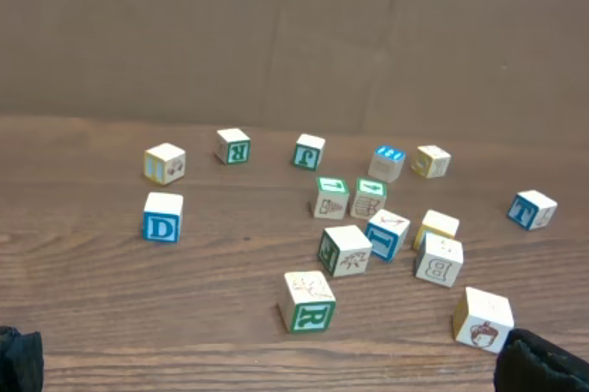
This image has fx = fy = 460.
Is the green-edged cube located at [232, 147] found on the right side of the jaws from the camera's view? Write 1 for yes and 0 for no.
0
What's the approach-axis offset to the green-edged cube located at [232, 147] from the fingertips? Give it in cm. Leave out the unit.
41.8
